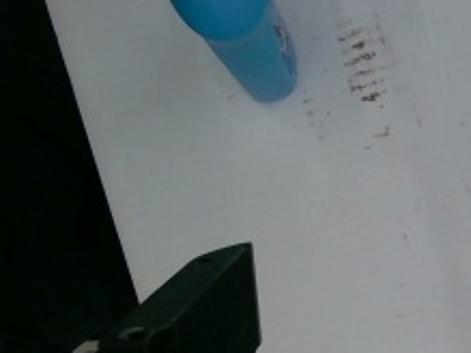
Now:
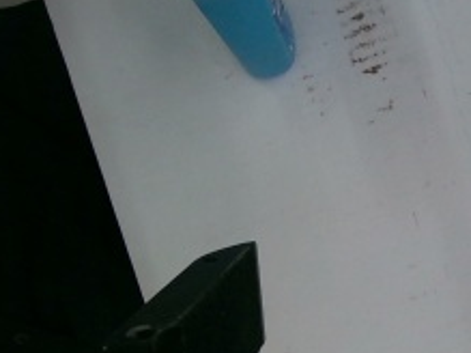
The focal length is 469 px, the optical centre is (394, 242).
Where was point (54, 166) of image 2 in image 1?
[50, 170]
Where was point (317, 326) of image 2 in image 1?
[308, 339]
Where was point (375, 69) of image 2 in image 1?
[373, 97]
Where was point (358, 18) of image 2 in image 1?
[358, 46]
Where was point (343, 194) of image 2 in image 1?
[337, 215]
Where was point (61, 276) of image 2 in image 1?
[55, 280]
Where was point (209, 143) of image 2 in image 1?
[209, 161]
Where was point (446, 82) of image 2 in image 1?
[440, 112]
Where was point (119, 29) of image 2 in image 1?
[123, 45]
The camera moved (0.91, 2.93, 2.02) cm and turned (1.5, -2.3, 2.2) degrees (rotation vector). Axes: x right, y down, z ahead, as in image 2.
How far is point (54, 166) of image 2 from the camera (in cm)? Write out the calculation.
Match in image 1: (50, 170)
Lens distortion: small
Without the rotation = (50, 170) rotated by (-1.5, 2.3, -2.2) degrees = (77, 197)
Disparity in y = 197 − 166 = 31 px
Pixels from centre = 197 − 242 = -45 px
Depth = (focal length × move down − pixels from centre × move ahead) / disparity = (469 × 2.93 − (-45) × 2.02) / 31 = (1374.17 − (-90.9)) / 31 = 1465.07 / 31 = 47.3 cm
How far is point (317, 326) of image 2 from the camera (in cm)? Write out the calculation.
Match in image 1: (308, 339)
Lens distortion: small
Without the rotation = (308, 339) rotated by (-1.5, 2.3, -2.2) degrees = (331, 354)
Disparity in y = 354 − 326 = 28 px
Pixels from centre = 354 − 242 = 112 px
Depth = (focal length × move down − pixels from centre × move ahead) / disparity = (469 × 2.93 − 112 × 2.02) / 28 = (1374.17 − 226.24) / 28 = 1147.93 / 28 = 41.0 cm
